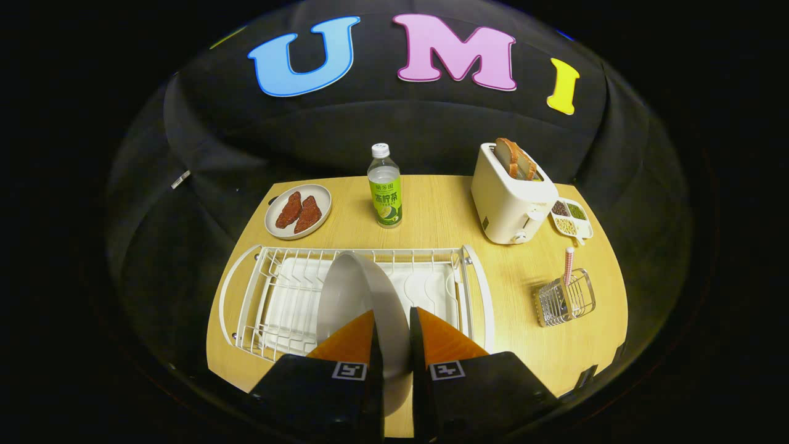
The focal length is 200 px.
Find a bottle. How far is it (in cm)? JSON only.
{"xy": [384, 170], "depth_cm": 34.7}
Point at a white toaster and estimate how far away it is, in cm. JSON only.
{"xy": [513, 201], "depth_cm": 31.2}
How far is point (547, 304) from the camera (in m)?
0.284
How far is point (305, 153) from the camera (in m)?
0.563
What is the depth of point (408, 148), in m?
0.576
